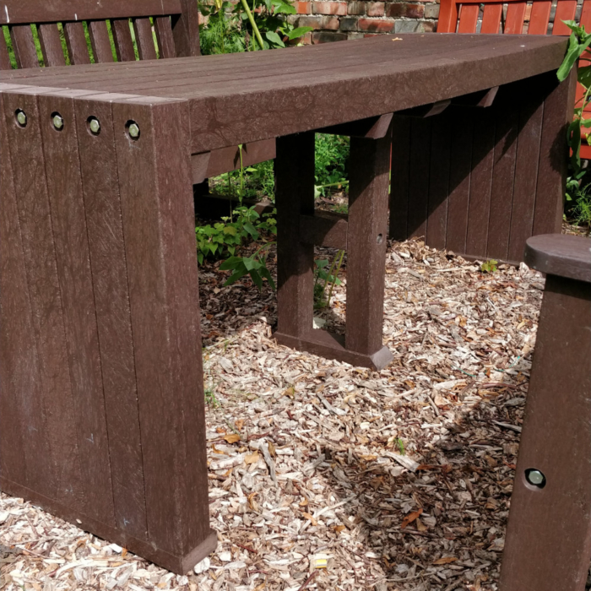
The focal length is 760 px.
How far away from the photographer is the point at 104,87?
1770mm

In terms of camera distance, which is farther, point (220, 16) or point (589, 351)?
point (220, 16)

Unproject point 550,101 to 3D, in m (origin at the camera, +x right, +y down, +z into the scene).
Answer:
(1.24, -0.94, 3.72)

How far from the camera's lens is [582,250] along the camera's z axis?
107 centimetres

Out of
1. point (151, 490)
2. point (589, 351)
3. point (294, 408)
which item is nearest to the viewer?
point (589, 351)

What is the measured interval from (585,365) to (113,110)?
1.00 meters

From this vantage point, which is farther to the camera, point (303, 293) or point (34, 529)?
point (303, 293)

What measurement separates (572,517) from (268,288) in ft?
8.34

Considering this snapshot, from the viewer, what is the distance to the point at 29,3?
9.89ft

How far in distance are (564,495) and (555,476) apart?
0.03 metres

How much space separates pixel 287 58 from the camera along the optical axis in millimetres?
2709

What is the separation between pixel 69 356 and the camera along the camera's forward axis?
6.08 ft

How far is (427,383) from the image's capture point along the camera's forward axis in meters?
2.80

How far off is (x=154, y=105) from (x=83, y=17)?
6.72 feet

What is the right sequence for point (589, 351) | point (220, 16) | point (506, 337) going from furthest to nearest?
point (220, 16), point (506, 337), point (589, 351)

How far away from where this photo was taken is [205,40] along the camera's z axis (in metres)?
5.68

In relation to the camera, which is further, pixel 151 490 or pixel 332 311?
pixel 332 311

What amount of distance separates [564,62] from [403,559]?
8.48ft

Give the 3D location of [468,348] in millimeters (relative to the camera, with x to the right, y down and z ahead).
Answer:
(693, 212, 3072)

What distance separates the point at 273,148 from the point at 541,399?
268 centimetres

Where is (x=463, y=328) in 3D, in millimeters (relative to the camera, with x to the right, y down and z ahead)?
(712, 138, 3250)

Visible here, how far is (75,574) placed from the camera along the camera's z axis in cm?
186

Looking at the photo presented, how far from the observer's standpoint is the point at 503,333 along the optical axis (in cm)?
320
